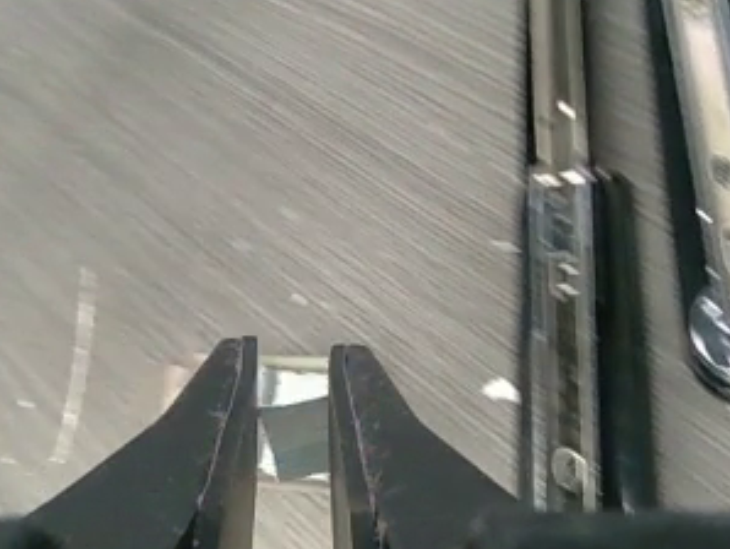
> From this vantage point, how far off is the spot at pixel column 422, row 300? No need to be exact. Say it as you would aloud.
thirty-three centimetres
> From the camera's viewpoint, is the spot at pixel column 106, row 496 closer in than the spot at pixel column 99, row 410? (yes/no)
yes
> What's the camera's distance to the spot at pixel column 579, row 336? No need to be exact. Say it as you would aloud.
twenty-seven centimetres
